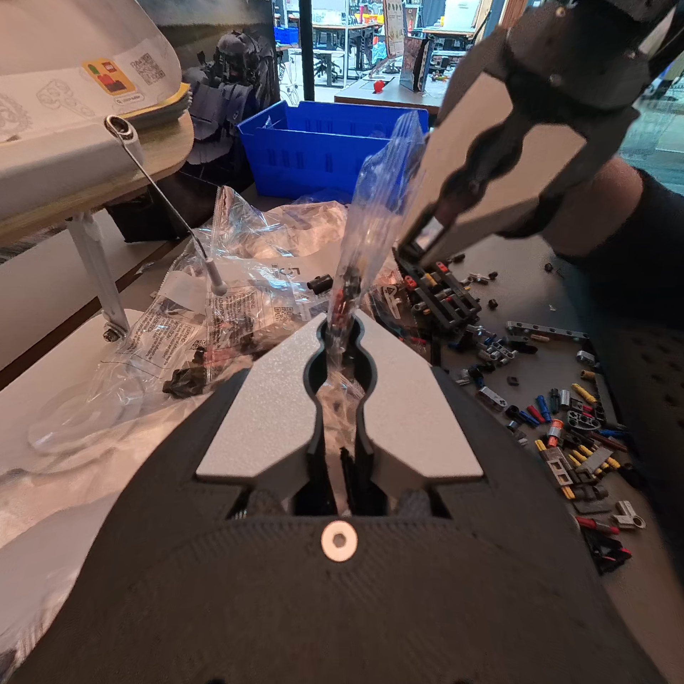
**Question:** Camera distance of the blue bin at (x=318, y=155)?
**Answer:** Maybe 17.1 inches.

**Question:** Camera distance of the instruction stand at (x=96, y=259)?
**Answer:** Maybe 7.5 inches.

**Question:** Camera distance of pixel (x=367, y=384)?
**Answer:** Maybe 4.0 inches.

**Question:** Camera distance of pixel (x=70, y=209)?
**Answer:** Maybe 5.5 inches.

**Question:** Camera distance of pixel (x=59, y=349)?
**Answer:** Maybe 10.6 inches.

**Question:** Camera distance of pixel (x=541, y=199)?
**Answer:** Maybe 5.4 inches.

